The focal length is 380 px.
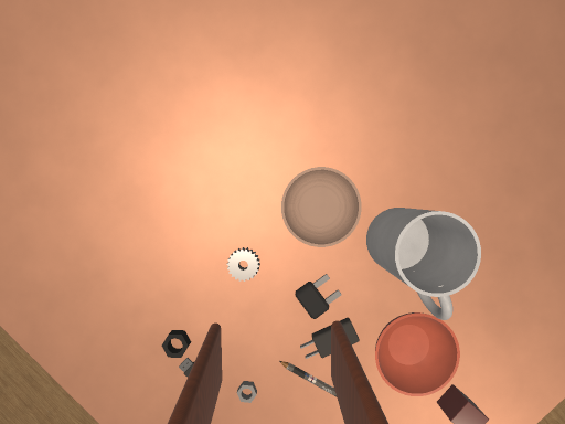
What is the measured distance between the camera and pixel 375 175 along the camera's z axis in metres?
0.42

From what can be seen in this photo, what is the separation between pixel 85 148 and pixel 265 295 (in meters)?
0.26

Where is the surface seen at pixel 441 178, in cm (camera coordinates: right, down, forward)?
(17.7, -3.7, 42.0)

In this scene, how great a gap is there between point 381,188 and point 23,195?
15.68 inches

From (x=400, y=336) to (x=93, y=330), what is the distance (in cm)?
34.6

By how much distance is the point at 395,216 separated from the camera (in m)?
0.36

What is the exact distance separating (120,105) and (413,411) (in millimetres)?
476

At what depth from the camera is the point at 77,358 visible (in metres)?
0.43

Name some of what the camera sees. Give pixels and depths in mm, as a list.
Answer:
- charger (324, 339): 411 mm
- plug (315, 297): 409 mm
- mug (426, 253): 416 mm
- nut (173, 350): 420 mm
- bowl (321, 207): 417 mm
- pencil (309, 378): 421 mm

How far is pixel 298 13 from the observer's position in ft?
1.35

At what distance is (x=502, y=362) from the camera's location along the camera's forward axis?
42.8 centimetres

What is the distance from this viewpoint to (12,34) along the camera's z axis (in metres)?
0.41

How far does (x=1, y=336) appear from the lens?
1.34 metres

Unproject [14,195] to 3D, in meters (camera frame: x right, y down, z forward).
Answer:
(-0.298, -0.018, 0.420)

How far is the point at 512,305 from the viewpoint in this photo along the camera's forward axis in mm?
426
